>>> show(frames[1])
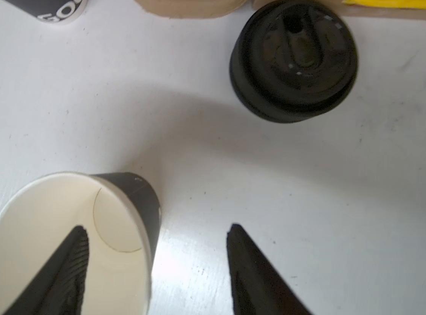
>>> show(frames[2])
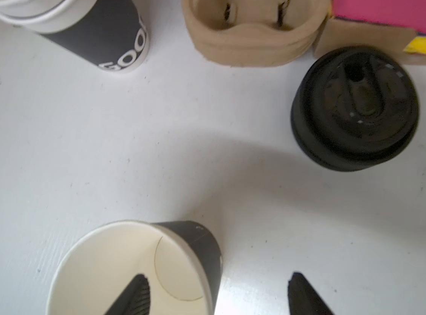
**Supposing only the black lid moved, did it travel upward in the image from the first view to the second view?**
no

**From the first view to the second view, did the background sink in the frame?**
yes

